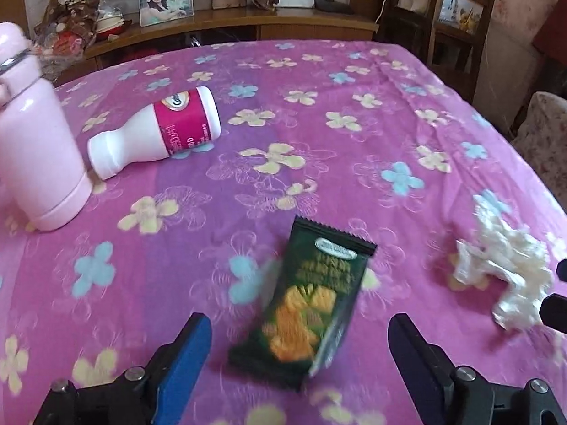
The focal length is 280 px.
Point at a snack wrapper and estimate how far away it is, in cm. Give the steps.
Position in the image: (308, 303)
Edges: (274, 291), (346, 327)
Apparent span = sqrt((346 - 274)^2 + (327 - 291)^2) = 80 px
Real span ≈ 3.9 cm
Depth = focal length * real span / apparent span = 280 * 3.9 / 80 = 13.7 cm
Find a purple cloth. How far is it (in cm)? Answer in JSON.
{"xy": [344, 122], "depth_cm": 26.1}
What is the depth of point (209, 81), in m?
0.311
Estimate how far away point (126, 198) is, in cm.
18.4
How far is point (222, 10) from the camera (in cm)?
94.4
